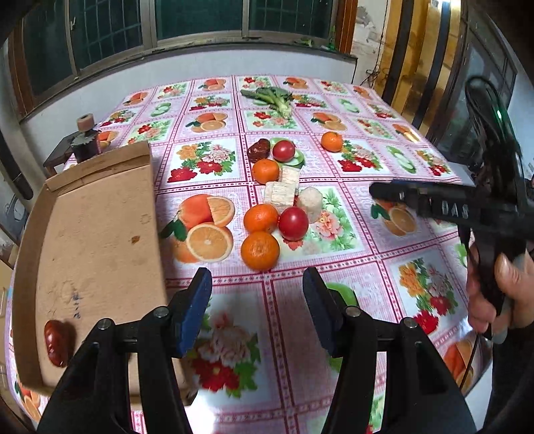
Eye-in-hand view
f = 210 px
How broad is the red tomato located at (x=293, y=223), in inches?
I'd say 1.1 inches.
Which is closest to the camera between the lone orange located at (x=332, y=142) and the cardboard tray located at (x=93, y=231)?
The cardboard tray is in front.
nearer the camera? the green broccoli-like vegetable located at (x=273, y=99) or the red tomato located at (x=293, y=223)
The red tomato is the nearer one.
